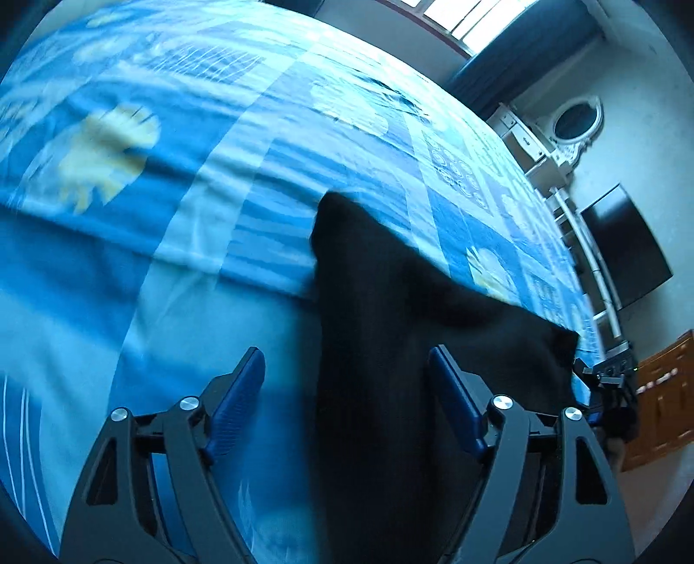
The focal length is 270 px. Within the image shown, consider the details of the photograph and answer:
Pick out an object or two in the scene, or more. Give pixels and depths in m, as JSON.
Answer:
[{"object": "black pants", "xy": [391, 326], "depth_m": 0.139}, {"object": "blue patterned bedspread", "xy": [182, 130], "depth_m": 0.166}]

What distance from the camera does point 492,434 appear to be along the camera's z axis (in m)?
0.062

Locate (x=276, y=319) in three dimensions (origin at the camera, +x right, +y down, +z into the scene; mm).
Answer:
(-39, 21, 142)

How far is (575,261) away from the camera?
57.33 inches

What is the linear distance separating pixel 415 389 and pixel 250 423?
84mm

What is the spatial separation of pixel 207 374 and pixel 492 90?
339.4 cm

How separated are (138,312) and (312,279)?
0.346 ft

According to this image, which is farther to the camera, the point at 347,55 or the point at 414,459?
the point at 347,55

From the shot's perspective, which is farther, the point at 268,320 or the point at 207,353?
the point at 268,320

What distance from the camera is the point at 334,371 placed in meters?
0.122

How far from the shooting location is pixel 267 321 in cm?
13.9

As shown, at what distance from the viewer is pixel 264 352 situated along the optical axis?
0.130 meters

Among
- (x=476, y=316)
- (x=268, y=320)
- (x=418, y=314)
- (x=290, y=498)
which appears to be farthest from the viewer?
(x=476, y=316)

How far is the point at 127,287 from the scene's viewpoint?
0.104 metres

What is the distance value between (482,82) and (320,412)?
3.295 m

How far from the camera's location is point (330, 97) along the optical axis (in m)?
0.320

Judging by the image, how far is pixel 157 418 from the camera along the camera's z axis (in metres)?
0.061

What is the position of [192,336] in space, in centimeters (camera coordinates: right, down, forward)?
(-7.6, 2.8, 11.4)
